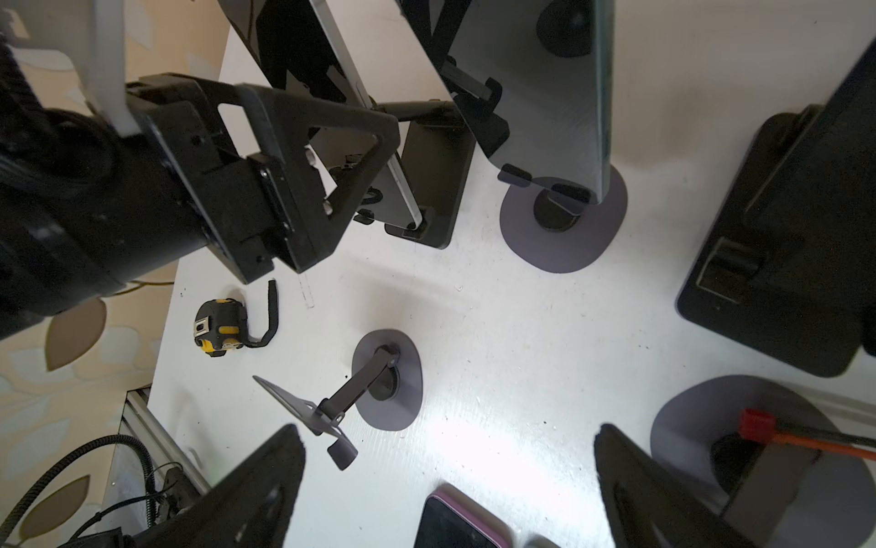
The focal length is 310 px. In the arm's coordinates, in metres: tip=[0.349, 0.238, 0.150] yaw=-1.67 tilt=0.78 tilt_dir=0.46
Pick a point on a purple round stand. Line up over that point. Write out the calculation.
Purple round stand: at (569, 247)
Going straight down, the gripper lands at: (538, 373)
Error right in the image ~ 0.026 m
Error up in the image ~ 0.081 m
Image right, in the arm's axes = (cos(yaw), sin(yaw)) = (cos(-1.67), sin(-1.67)) = (-0.099, -0.995)
Image up, in the arm's axes = (-sin(yaw), cos(yaw)) = (0.995, -0.099)
Move = error right * image right + error up * image up = 0.026 * (-0.099, -0.995) + 0.081 * (0.995, -0.099) = (0.078, -0.034) m
Goal = tip + move = (0.349, 0.238) + (0.078, -0.034) = (0.427, 0.204) m
Distance to move = sqrt(0.078**2 + (-0.034)**2) = 0.085 m
Lined up before the move (within 0.02 m)? 0.085 >= 0.02, so no
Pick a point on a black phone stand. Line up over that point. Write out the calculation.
Black phone stand: at (441, 189)
Going straight down, the gripper lands at: (538, 373)
Error right in the image ~ -0.073 m
Error up in the image ~ 0.139 m
Image right, in the arm's axes = (cos(yaw), sin(yaw)) = (cos(-1.67), sin(-1.67)) = (-0.099, -0.995)
Image up, in the arm's axes = (-sin(yaw), cos(yaw)) = (0.995, -0.099)
Move = error right * image right + error up * image up = -0.073 * (-0.099, -0.995) + 0.139 * (0.995, -0.099) = (0.146, 0.059) m
Goal = tip + move = (0.349, 0.238) + (0.146, 0.059) = (0.495, 0.297) m
Distance to move = sqrt(0.146**2 + 0.059**2) = 0.157 m
Lined up before the move (within 0.02 m)? 0.157 >= 0.02, so no
